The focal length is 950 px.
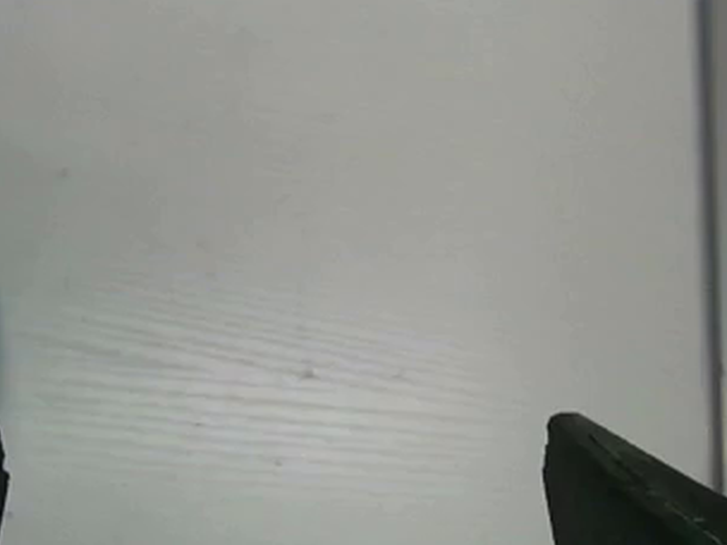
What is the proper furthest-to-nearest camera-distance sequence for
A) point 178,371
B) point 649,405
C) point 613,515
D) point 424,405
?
point 649,405 > point 424,405 > point 178,371 > point 613,515

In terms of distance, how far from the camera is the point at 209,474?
0.346 m

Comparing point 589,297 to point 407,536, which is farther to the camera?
point 589,297

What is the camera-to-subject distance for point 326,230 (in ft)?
1.275

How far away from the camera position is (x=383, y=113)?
0.412m

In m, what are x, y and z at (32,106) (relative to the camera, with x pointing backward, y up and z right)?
(-0.367, 0.065, -0.130)

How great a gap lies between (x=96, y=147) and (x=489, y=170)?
167 mm

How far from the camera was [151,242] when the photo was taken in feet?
1.197

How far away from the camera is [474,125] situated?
0.425m

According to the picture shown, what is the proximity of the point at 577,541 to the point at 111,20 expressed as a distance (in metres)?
0.320

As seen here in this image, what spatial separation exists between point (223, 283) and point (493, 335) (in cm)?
11.5

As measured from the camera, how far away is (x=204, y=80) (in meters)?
0.392

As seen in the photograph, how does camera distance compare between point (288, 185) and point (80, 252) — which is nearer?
point (80, 252)

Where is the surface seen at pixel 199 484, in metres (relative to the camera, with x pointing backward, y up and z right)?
(-0.344, -0.078, -0.061)

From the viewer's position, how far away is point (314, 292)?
37.9cm

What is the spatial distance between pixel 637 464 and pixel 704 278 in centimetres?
35.0

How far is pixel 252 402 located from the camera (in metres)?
0.359

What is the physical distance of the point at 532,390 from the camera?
0.396 m

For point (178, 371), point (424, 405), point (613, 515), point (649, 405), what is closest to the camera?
point (613, 515)

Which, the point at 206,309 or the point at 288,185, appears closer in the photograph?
the point at 206,309

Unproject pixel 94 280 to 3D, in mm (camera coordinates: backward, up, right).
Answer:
(-354, -3, -102)

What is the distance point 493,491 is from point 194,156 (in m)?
0.180

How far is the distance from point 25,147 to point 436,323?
0.583 ft
